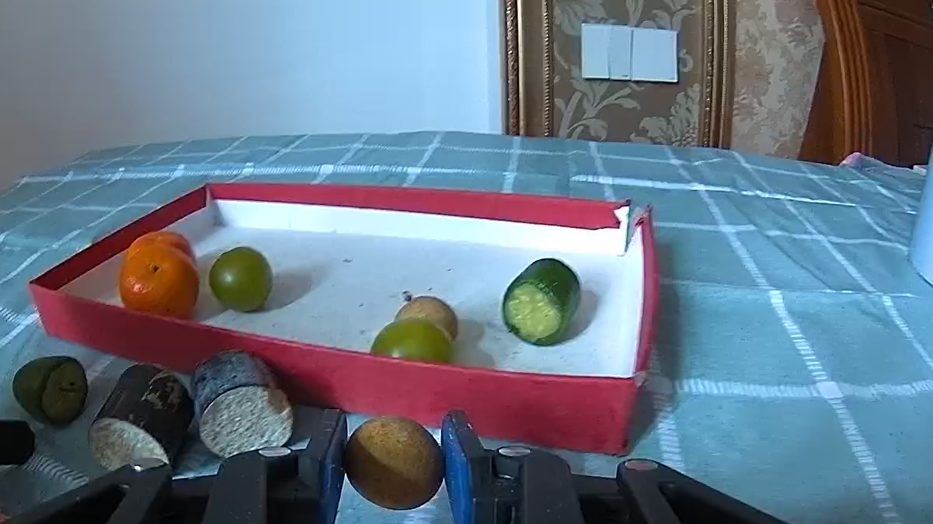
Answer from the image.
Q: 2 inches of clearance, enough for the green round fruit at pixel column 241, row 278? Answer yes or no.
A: yes
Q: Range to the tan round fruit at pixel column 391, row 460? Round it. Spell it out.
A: five inches
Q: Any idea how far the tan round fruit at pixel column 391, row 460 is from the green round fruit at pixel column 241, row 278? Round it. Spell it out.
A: eight inches
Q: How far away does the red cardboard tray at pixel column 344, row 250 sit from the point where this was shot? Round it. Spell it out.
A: fifteen inches
